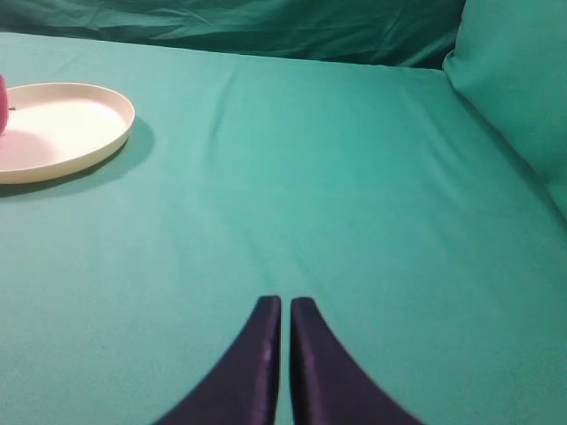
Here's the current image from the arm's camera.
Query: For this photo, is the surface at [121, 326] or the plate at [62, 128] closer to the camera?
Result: The surface at [121, 326] is closer to the camera.
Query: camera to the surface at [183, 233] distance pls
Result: The depth is 34.8 cm.
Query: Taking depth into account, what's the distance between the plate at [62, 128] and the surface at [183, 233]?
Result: They're about 21.2 cm apart.
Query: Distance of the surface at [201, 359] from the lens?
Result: Maybe 26.0 cm.
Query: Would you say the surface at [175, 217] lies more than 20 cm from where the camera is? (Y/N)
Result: Y.
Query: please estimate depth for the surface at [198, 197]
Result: Somewhere near 38.7 cm.
